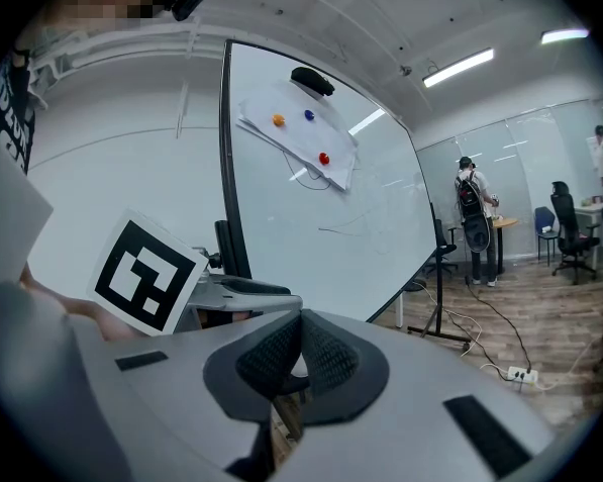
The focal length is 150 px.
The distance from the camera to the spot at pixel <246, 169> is 242 millimeters.
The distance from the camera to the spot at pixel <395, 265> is 484 millimeters.
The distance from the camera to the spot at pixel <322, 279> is 311 millimeters.
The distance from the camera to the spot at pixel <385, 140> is 561 millimeters.
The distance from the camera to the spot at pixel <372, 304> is 399 millimeters.
